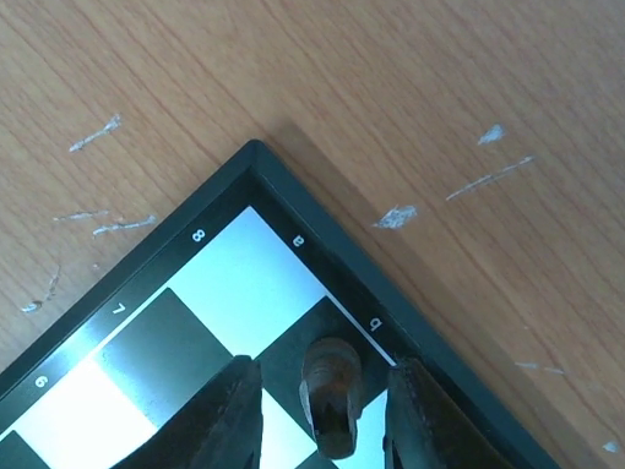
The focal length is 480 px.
| point <569, 150> depth (from camera) | 144 millimetres |
| measured depth of the board at <238, 288> | 136 millimetres |
| estimated depth of point <566, 105> | 142 millimetres |
| point <615, 113> camera range | 142 millimetres |
| depth of point <556, 214> | 146 millimetres |
